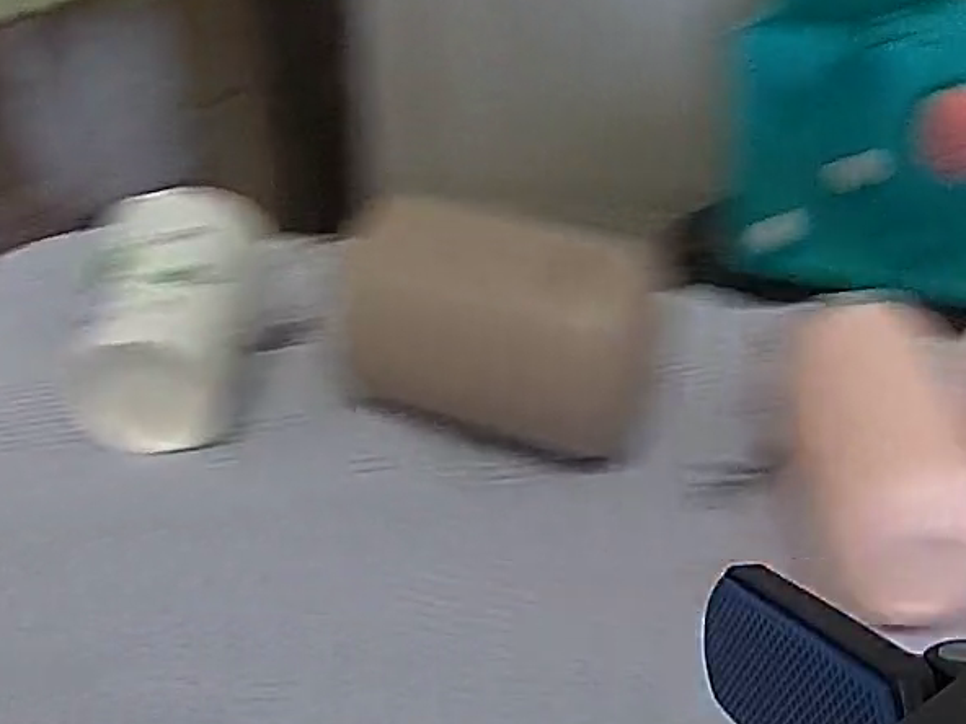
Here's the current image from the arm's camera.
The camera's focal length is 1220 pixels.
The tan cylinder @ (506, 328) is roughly 74 mm across.
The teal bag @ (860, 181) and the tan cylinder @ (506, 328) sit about 527 mm from each other.
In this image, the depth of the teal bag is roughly 799 mm.
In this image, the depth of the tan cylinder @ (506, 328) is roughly 395 mm.
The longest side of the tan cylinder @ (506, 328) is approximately 108 mm.
